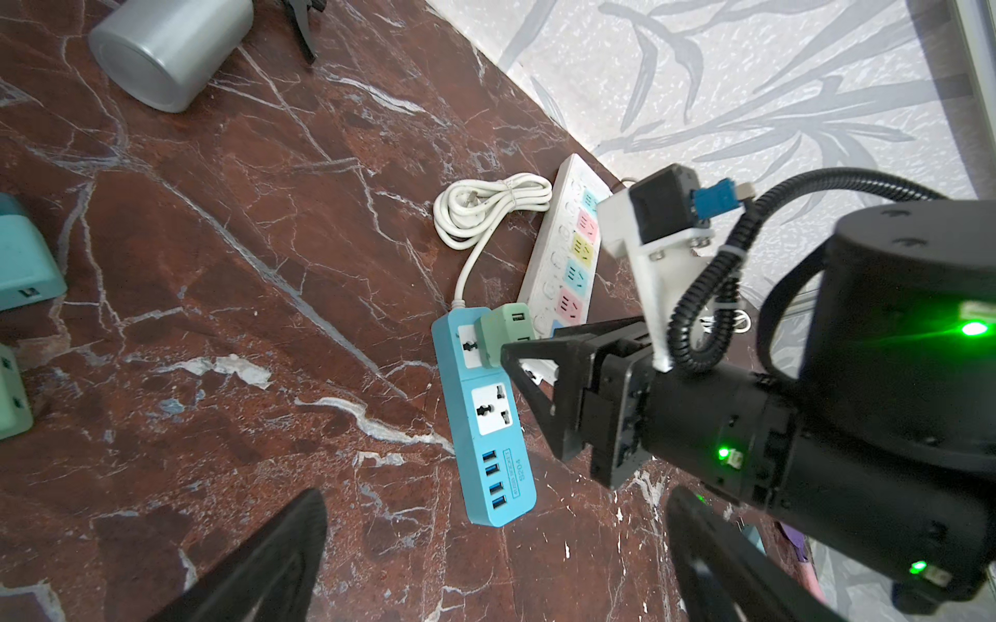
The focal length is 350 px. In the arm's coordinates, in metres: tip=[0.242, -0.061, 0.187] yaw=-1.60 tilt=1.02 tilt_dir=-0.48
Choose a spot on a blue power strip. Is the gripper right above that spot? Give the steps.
Blue power strip: pixel (489, 443)
Going straight down, the gripper lands at: (331, 490)
Gap right in the picture ~ 0.104 m
Gap up in the picture ~ 0.029 m
Picture right, in the arm's axes = (cos(yaw), sin(yaw)) = (cos(-1.60), sin(-1.60)) = (-0.029, -1.000)
Picture up, in the arm's axes = (-sin(yaw), cos(yaw)) = (1.000, -0.029)
Move = gap right * picture right + gap up * picture up = 0.104 * (-0.029, -1.000) + 0.029 * (1.000, -0.029) = (0.026, -0.105) m
Target = tip + move = (0.242, -0.061) + (0.026, -0.105) = (0.268, -0.166) m
Length of the move = sqrt(0.026**2 + (-0.105)**2) = 0.108 m
Lined up (within 0.02 m)? 0.108 >= 0.02, so no
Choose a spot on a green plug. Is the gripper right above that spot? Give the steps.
Green plug: pixel (503, 327)
Going straight down, the gripper lands at: (331, 490)
Gap right in the picture ~ 0.088 m
Gap up in the picture ~ 0.103 m
Picture right, in the arm's axes = (cos(yaw), sin(yaw)) = (cos(-1.60), sin(-1.60)) = (-0.029, -1.000)
Picture up, in the arm's axes = (-sin(yaw), cos(yaw)) = (1.000, -0.029)
Move = gap right * picture right + gap up * picture up = 0.088 * (-0.029, -1.000) + 0.103 * (1.000, -0.029) = (0.100, -0.091) m
Target = tip + move = (0.242, -0.061) + (0.100, -0.091) = (0.342, -0.152) m
Length of the move = sqrt(0.100**2 + (-0.091)**2) = 0.135 m
Lined up (within 0.02 m)? 0.135 >= 0.02, so no
